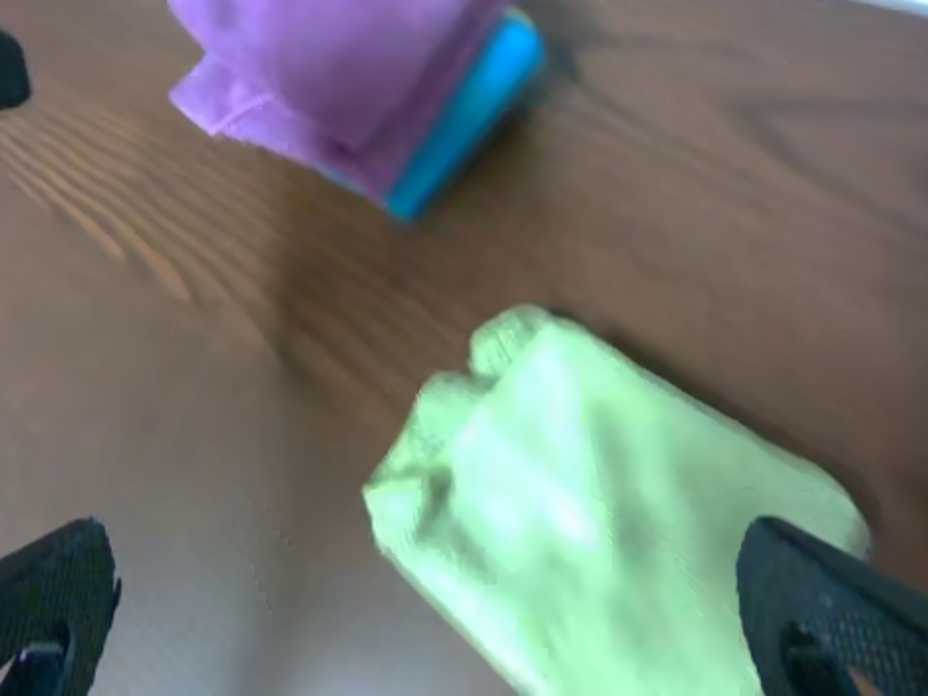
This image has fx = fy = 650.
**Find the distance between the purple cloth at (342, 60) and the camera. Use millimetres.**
302 mm

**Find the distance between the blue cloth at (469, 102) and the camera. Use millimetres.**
325 mm

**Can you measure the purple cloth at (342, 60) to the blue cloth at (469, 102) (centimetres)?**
6.7 cm

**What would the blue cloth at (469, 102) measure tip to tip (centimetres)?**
11.8 cm

